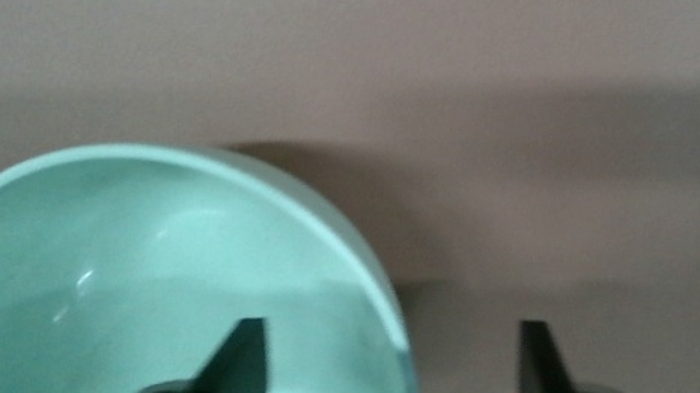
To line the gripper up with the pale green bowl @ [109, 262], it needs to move 9.4 centimeters to the left.
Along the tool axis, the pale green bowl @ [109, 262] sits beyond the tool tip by 2.5 centimeters.
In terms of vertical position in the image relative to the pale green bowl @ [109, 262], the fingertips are further down.
